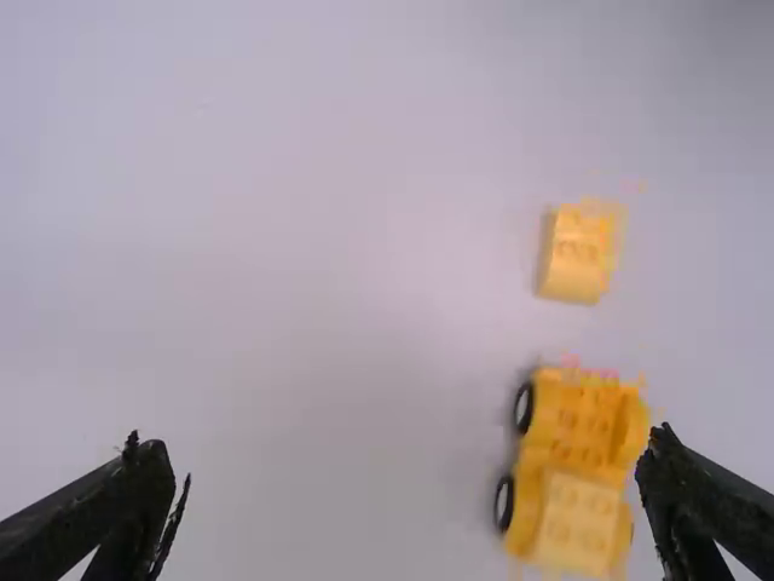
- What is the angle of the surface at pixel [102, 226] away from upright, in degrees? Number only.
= 90
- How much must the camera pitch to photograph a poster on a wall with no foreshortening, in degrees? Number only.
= 84
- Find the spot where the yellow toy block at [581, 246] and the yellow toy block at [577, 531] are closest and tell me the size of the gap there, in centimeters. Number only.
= 8.2
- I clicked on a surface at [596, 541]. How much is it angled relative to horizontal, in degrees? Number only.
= 10
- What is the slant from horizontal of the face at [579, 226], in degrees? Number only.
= 7
